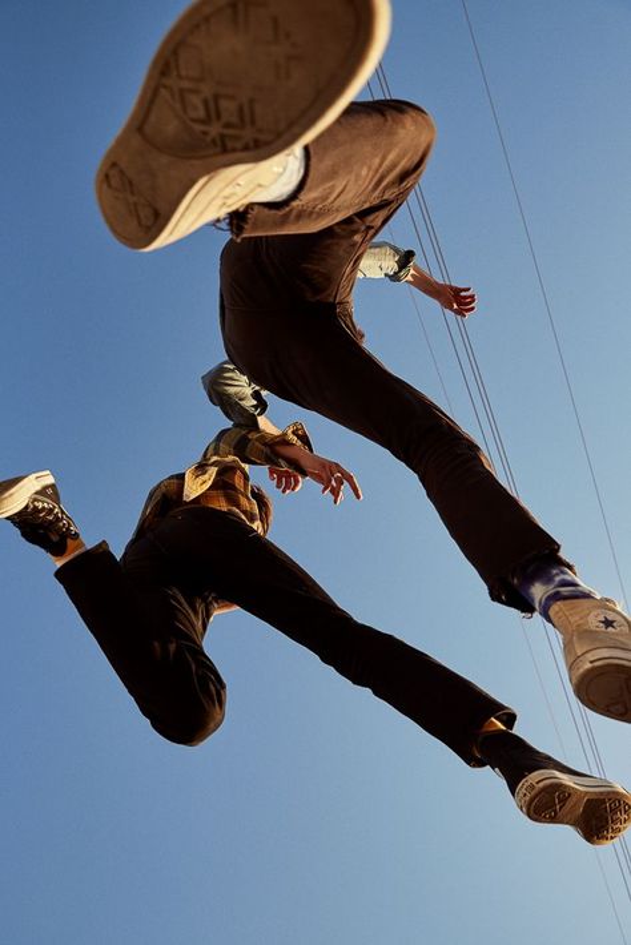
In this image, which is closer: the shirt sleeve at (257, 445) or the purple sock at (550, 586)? purple sock
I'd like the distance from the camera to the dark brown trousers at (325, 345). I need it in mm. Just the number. 2662
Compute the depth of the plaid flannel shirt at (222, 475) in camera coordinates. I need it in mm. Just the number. 3193
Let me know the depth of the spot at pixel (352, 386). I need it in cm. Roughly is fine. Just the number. 260
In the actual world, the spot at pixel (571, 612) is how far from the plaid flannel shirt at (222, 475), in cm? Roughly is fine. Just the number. 113
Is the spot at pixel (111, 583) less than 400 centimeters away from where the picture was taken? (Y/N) Y
